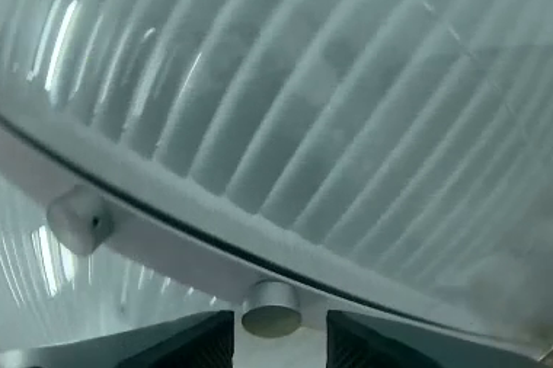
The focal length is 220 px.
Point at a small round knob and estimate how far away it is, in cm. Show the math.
Location: (272, 312)
Endpoints: (242, 309), (299, 309)
Size in pixels = 299 - 242 = 57 px
Physical size ≈ 2.7 cm
Distance from the camera = focal length * physical size / size in pixels = 220 * 2.7 / 57 = 10.4 cm
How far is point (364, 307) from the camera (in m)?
0.125
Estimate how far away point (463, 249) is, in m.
0.112
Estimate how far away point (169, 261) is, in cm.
10.2
